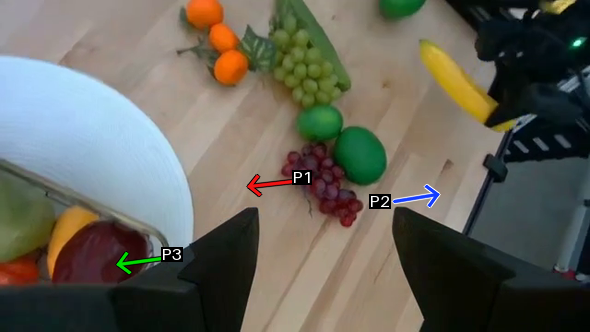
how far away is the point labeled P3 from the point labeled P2 45.8 centimetres
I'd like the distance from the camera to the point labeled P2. 49.5 centimetres
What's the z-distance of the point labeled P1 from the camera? 39.2 centimetres
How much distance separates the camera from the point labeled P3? 24.2 centimetres
